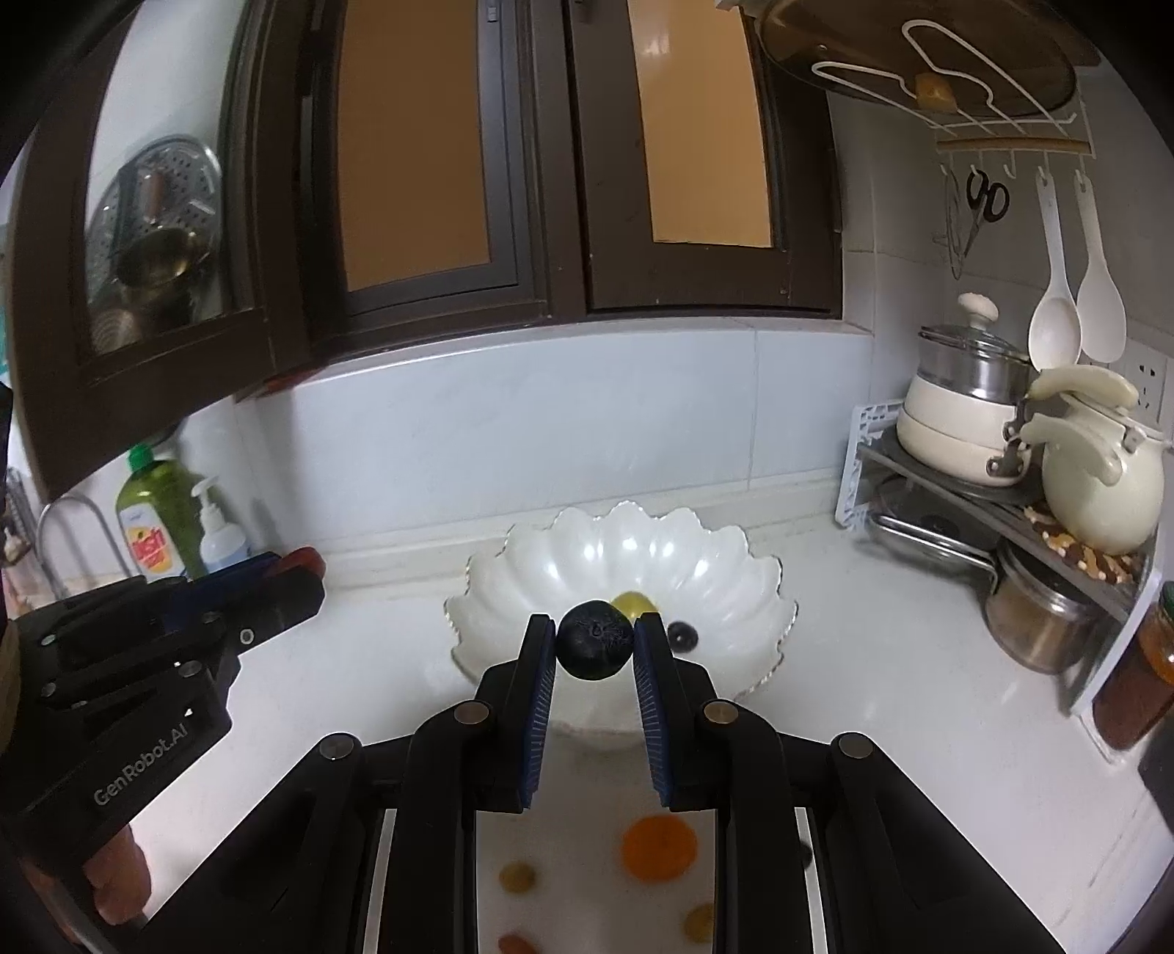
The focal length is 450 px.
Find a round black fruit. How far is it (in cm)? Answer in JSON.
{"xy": [595, 639], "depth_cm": 11.6}
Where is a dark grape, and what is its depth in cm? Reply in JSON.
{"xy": [684, 633], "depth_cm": 36.5}
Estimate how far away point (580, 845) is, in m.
0.23
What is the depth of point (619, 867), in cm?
21.4
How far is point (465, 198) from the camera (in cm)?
46.1
